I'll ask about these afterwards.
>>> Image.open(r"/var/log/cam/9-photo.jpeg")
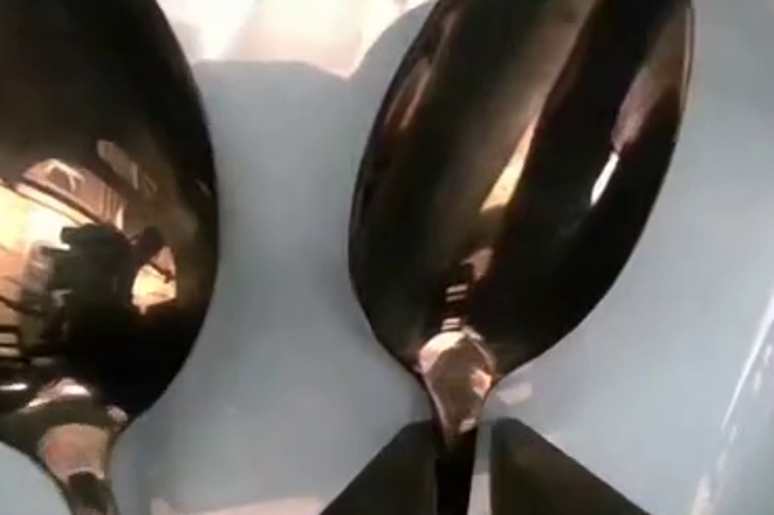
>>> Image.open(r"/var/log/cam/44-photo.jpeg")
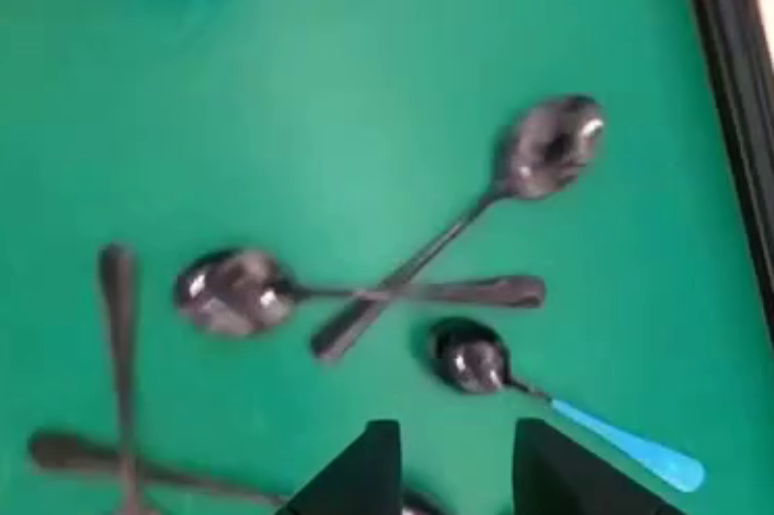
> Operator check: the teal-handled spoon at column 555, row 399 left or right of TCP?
To grasp the teal-handled spoon at column 555, row 399, the jaws have to slide right.
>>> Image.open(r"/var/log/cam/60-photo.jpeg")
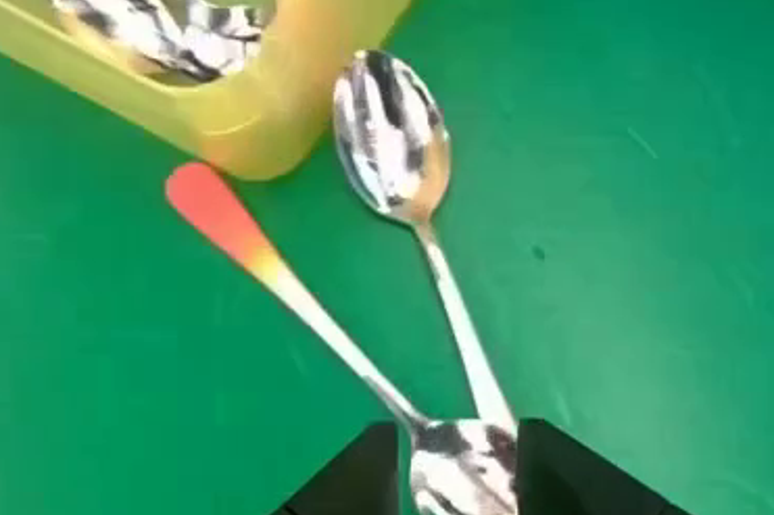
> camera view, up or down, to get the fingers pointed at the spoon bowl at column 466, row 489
To face the spoon bowl at column 466, row 489 head-on, the arm should shift in its camera frame down.
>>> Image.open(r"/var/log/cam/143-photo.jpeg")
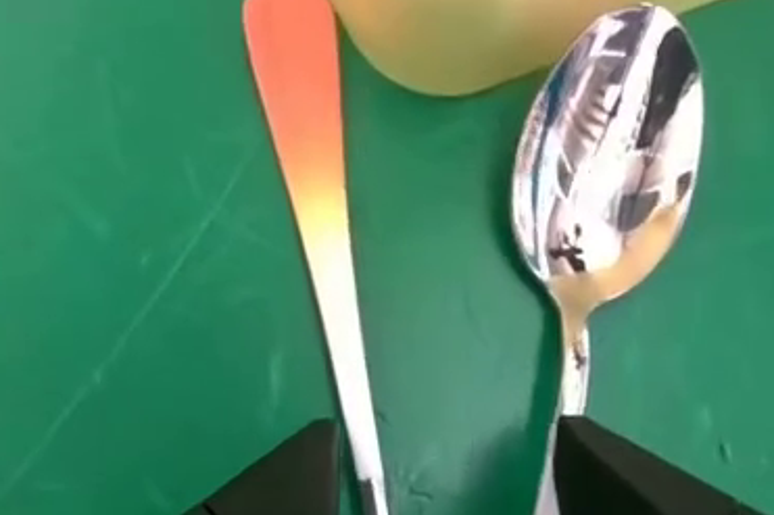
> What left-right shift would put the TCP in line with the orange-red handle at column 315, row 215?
The side-to-side move that centers the gripper on the orange-red handle at column 315, row 215 is 2.3 cm left.
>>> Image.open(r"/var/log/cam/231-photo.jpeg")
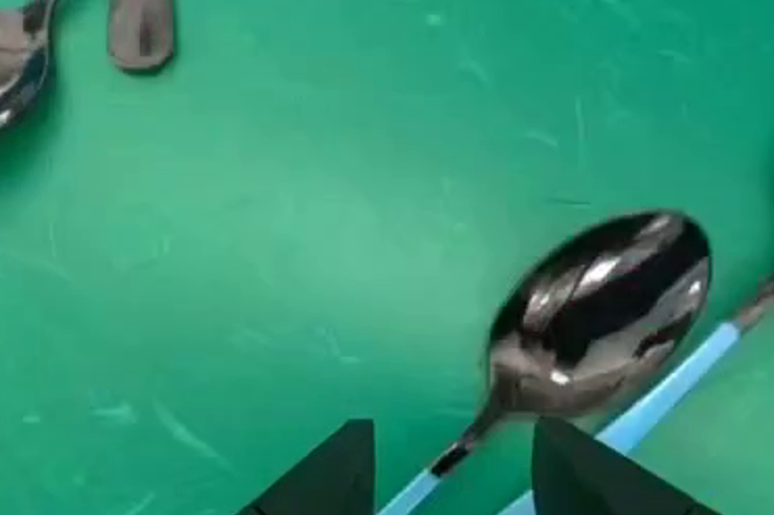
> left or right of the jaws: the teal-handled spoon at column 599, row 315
In the photo, the teal-handled spoon at column 599, row 315 is found to the right of the gripper.
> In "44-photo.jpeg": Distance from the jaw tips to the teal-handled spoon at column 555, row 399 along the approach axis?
The axial distance from the jaws to the teal-handled spoon at column 555, row 399 is 21.2 cm.
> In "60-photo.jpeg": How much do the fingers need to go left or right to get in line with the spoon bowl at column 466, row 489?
The lateral shift required before the jaws line up with the spoon bowl at column 466, row 489 is 1.2 cm right.
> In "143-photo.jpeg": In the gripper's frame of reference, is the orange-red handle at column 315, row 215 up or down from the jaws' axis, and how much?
In the tool frame, the up-or-down offset from the tool line to the orange-red handle at column 315, row 215 is 3.3 cm up.
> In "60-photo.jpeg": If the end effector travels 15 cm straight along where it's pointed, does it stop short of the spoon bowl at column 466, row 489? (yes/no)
no
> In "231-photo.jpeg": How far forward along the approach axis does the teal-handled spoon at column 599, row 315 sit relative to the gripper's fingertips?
The remaining forward travel before the fingers are even with the teal-handled spoon at column 599, row 315 is 4.5 cm.
